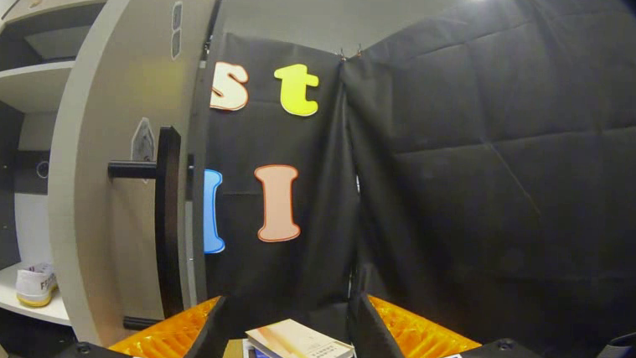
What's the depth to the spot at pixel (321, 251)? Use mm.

Approximately 1033 mm.

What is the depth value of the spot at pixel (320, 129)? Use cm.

Approximately 110.3 cm.

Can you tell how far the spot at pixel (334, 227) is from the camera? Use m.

Approximately 1.062 m.

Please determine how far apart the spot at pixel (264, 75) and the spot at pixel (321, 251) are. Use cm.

Approximately 84.7 cm.

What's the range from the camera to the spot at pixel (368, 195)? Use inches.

Approximately 41.0 in.

